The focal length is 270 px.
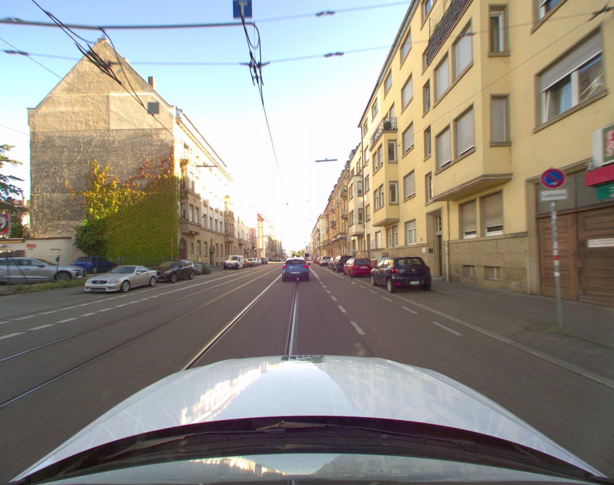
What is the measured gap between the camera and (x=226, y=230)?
4377 centimetres

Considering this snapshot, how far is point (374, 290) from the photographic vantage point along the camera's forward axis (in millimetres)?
11913

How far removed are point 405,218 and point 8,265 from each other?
2171 cm

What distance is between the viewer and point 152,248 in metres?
26.0

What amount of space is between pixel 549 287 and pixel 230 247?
4413 cm

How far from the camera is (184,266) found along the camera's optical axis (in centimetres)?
1934

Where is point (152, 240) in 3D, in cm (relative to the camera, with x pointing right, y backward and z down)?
(-1551, -2605, -16)

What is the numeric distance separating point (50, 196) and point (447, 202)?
3542 cm

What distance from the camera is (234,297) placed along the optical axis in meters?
9.95

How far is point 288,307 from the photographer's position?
25.9 ft

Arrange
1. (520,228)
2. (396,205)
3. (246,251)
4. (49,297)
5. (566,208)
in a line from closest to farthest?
(566,208)
(520,228)
(49,297)
(396,205)
(246,251)

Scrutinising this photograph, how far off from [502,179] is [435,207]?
5.30 meters

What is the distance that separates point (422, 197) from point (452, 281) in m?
5.65

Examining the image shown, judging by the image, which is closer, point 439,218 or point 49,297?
point 49,297

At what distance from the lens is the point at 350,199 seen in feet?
114

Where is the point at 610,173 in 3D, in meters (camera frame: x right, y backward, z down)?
(6.18, -5.68, -1.39)

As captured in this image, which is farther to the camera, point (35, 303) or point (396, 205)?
point (396, 205)

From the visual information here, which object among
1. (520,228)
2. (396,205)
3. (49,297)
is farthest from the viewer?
(396,205)

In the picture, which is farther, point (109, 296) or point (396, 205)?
point (396, 205)

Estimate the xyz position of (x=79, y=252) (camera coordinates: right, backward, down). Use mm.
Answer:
(-22931, -25970, 985)

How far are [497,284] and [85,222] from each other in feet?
110

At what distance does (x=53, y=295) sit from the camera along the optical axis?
11383 millimetres

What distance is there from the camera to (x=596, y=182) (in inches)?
233
